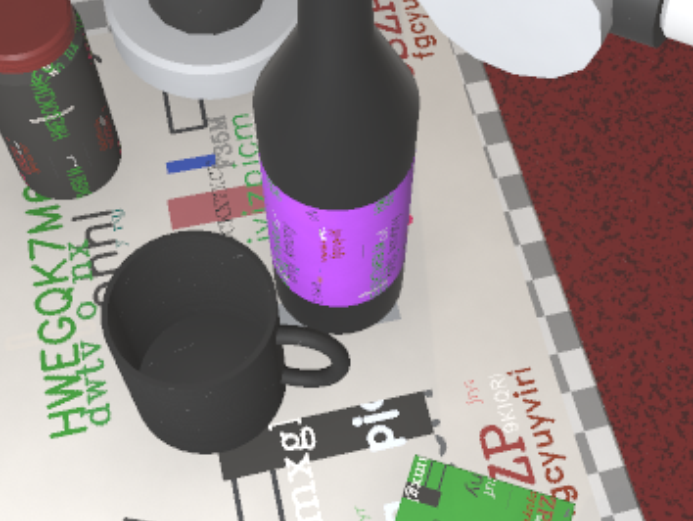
Is the mug at (204, 333) less than 130cm away from where the picture was taken?
Yes
What's the z-distance of the bottle at (337, 134) from the camera? Answer in cm.
51.2cm
Depth to the jar at (40, 83), please. Answer in cm.
61.8cm
Which is further off, the spot at pixel (637, 169) or the spot at pixel (327, 298)?
The spot at pixel (637, 169)
Camera-to-spot at pixel (161, 304) range? Answer in cm.
66.1cm
From the mug at (204, 333), how far is the jar at (40, 83)? Answer in cm.
16.8cm
